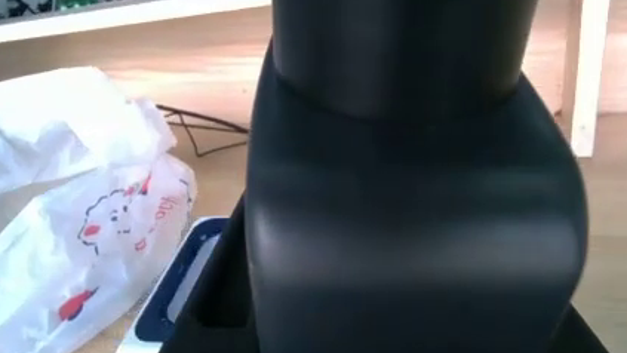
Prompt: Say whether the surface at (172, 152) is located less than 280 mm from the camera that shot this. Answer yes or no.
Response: no

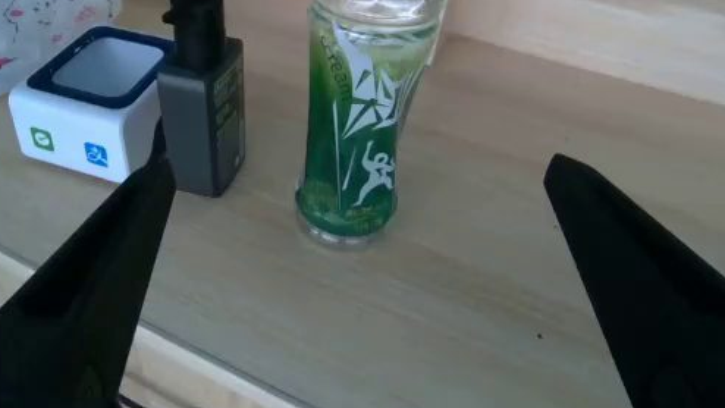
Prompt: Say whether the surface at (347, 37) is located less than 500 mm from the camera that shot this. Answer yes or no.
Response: yes

